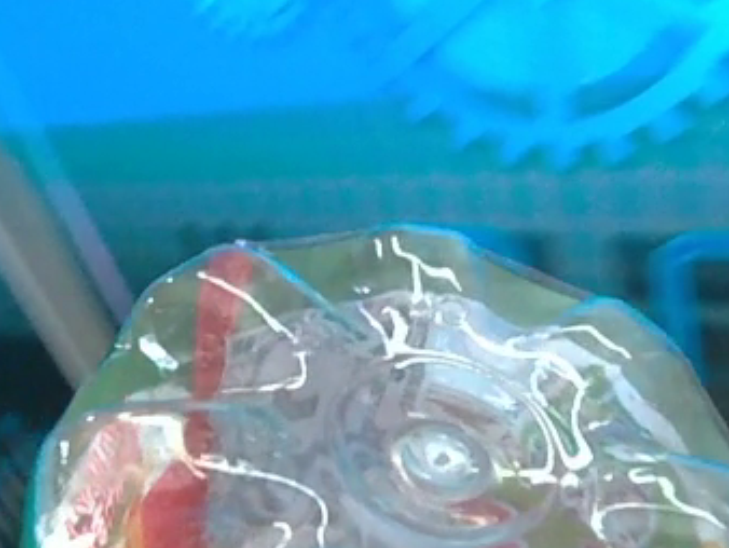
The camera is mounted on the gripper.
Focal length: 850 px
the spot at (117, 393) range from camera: 0.078m
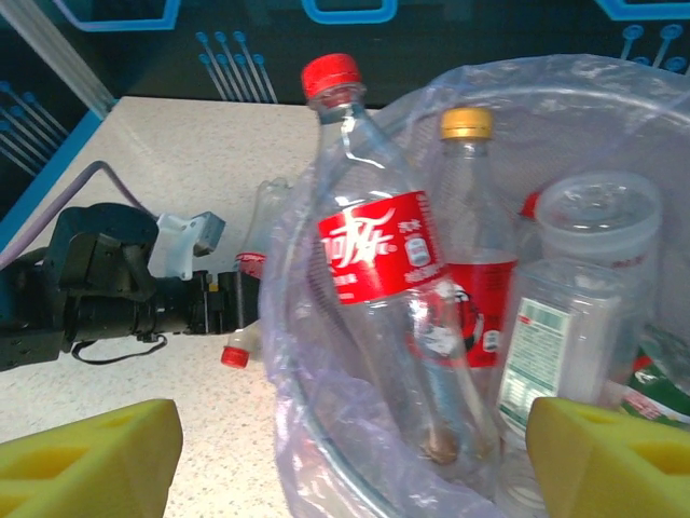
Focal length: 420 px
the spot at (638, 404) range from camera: 0.237m
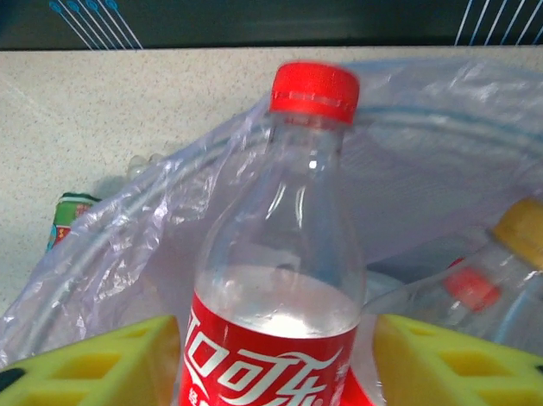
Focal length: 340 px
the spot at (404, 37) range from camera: 0.465m
